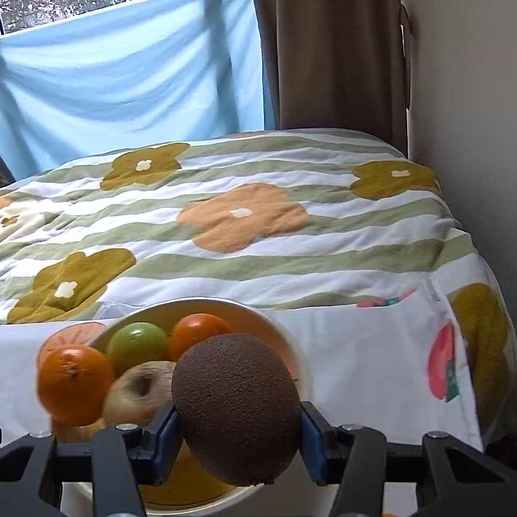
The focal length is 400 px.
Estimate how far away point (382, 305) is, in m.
0.36
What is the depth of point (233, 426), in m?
0.12
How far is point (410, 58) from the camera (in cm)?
102.3
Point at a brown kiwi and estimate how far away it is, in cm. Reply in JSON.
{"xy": [235, 395], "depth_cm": 12.0}
